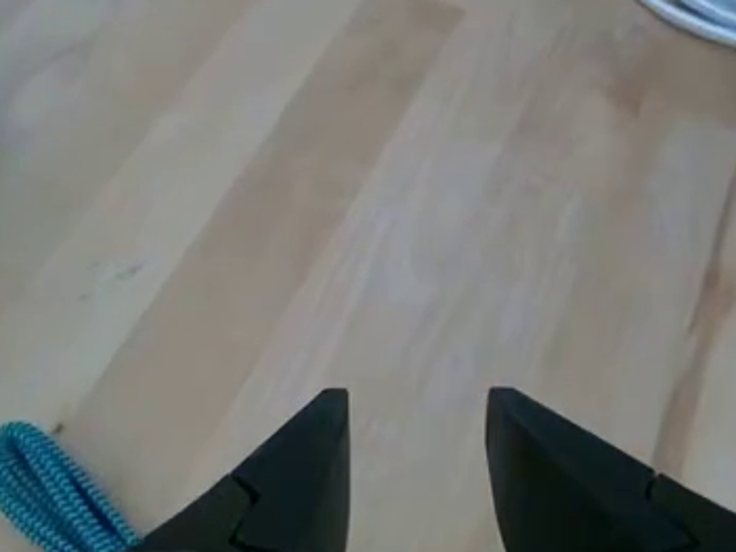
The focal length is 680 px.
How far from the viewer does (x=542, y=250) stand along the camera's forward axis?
27.4 cm

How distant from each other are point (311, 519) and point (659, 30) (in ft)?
1.123

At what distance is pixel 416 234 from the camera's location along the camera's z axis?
27.5 centimetres

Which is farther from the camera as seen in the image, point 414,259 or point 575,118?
point 575,118

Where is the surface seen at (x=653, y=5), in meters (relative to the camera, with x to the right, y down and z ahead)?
(0.142, -0.135, 0.345)

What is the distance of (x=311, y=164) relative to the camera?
28.9cm

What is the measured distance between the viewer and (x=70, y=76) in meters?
0.306

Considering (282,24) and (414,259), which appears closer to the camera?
(414,259)

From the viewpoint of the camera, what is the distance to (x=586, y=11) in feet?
1.121

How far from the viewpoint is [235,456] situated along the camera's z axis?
22.9cm

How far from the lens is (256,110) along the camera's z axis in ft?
0.989

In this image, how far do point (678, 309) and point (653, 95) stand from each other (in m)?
0.110

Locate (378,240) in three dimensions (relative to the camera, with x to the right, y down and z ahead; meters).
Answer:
(0.004, -0.014, 0.273)

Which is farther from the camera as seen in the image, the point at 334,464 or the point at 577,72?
the point at 577,72

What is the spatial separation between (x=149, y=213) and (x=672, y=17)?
0.879 ft

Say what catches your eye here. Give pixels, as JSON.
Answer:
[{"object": "teal braided cable", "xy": [51, 492]}]

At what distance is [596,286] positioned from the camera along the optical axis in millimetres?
268

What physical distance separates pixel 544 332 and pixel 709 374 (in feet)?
0.204
